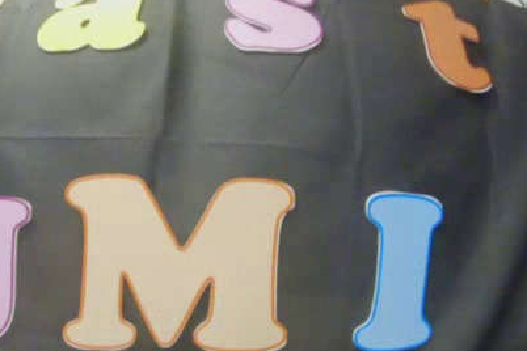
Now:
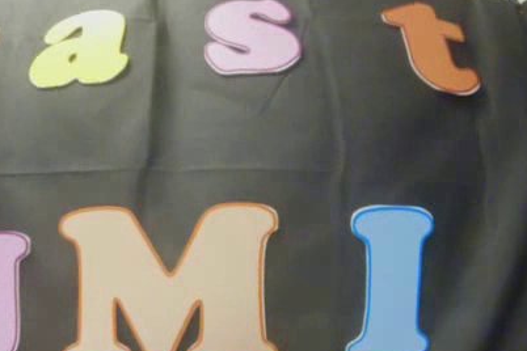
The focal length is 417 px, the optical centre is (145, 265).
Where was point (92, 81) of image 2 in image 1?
[105, 47]
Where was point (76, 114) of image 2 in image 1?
[87, 79]
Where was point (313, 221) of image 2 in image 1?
[329, 203]
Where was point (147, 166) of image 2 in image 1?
[161, 136]
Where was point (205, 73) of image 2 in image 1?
[224, 48]
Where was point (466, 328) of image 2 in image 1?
[466, 318]
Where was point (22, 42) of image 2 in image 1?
[31, 6]
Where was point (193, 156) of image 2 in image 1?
[210, 129]
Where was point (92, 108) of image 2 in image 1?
[104, 74]
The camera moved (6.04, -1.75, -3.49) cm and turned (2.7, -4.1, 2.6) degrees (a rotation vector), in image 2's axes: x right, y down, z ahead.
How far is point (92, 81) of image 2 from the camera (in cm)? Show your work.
Match in image 1: (105, 47)
Lens distortion: too large to triangulate
Depth by eye: about 74.9 cm
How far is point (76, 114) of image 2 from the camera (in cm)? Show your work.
Match in image 1: (87, 79)
Lens distortion: too large to triangulate
Depth by eye: about 74.9 cm
